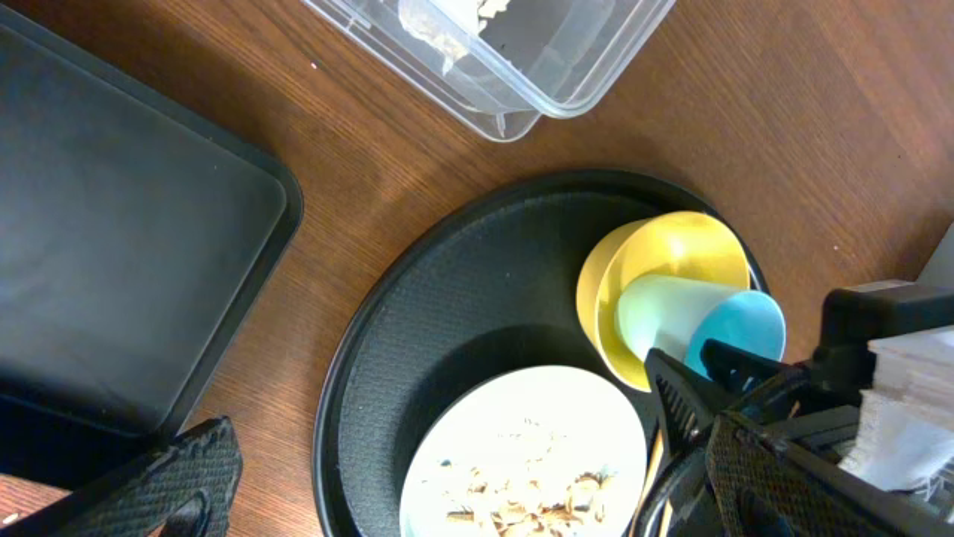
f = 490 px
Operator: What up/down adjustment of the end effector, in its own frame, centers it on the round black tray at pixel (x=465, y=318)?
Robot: down by 97 mm
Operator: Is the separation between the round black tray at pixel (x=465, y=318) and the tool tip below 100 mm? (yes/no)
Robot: no
